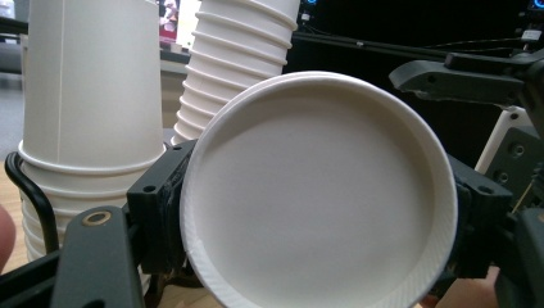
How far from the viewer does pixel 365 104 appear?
76 mm

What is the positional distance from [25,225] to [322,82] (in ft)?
0.714

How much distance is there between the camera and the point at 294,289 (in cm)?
8.0

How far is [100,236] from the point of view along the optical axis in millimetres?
63

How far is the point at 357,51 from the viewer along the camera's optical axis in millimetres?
1053

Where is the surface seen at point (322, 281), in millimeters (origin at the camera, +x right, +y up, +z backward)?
(15, -37, -81)

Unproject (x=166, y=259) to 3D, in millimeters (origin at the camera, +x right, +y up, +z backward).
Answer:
(-29, -29, -75)

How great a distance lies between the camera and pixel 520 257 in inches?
2.52

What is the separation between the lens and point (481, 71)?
97mm

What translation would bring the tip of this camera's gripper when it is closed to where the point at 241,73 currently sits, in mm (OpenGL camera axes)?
(-33, 65, -108)

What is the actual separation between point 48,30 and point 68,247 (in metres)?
0.138

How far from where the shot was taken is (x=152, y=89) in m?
0.180

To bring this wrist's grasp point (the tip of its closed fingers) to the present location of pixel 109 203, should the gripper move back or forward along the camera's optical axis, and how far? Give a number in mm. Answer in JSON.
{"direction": "forward", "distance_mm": 61}

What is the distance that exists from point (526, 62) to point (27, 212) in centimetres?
26.5

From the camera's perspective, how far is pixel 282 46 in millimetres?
233

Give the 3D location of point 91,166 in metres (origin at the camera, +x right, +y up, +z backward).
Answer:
(-0.105, -0.007, -0.161)

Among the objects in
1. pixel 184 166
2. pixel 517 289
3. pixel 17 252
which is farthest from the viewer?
pixel 17 252

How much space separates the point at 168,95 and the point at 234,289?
1766 millimetres

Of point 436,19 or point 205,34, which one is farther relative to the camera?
point 436,19

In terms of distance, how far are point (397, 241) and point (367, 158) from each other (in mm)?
26

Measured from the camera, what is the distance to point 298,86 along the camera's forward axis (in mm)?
74

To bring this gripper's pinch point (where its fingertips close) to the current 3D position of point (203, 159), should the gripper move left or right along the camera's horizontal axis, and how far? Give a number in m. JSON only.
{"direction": "left", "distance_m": 0.029}

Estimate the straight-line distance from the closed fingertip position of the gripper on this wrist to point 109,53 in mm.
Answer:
121

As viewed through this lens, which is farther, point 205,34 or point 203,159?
point 205,34

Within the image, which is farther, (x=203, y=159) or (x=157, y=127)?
(x=157, y=127)

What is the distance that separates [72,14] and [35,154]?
81mm

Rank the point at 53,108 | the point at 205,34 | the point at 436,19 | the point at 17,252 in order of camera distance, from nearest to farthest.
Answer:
the point at 53,108 → the point at 205,34 → the point at 17,252 → the point at 436,19
